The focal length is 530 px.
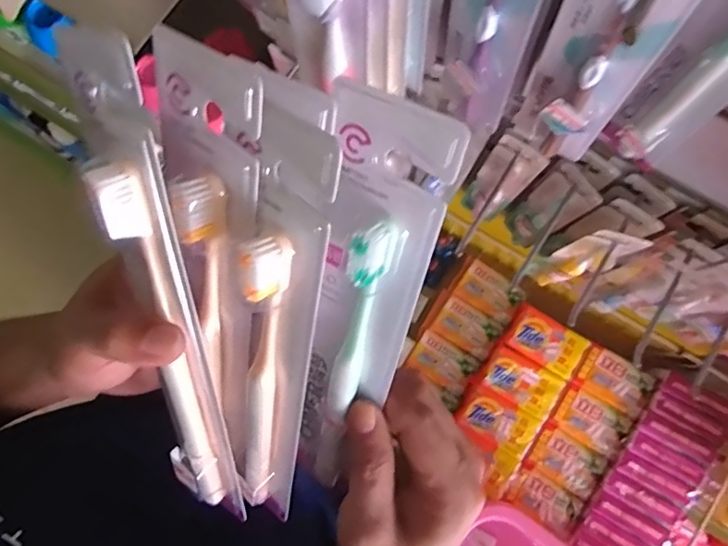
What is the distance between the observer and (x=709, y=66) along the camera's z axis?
0.923 feet

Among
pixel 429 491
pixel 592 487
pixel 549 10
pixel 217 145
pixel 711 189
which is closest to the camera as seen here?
pixel 217 145

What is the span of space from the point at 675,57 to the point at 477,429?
0.63 m

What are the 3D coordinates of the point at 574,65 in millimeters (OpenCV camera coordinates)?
(115, -113, 289)

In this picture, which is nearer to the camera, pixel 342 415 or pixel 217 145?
pixel 217 145

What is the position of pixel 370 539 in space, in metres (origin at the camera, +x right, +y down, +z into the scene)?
(0.003, 0.123, 0.246)

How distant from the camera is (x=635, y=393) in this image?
800 mm

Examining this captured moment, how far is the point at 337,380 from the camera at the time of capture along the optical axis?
25.0 centimetres

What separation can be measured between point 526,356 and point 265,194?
2.337 ft

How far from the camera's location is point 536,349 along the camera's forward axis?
820 millimetres

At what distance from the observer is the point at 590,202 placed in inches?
18.68

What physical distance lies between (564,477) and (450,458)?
0.65 m

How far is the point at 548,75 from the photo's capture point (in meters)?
0.31

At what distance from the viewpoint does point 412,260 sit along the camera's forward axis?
0.668 ft

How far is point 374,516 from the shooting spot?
9.76 inches

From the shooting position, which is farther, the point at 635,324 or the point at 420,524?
the point at 635,324

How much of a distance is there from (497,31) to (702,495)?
0.78m

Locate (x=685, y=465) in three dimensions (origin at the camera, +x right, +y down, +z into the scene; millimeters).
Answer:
(475, 283, 780)

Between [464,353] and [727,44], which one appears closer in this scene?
[727,44]

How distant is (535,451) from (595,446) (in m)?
0.09

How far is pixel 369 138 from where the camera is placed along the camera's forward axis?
0.614 feet

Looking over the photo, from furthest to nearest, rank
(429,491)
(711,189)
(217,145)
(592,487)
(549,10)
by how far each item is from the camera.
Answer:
(592,487), (711,189), (549,10), (429,491), (217,145)

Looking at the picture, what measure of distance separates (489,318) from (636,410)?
0.25m
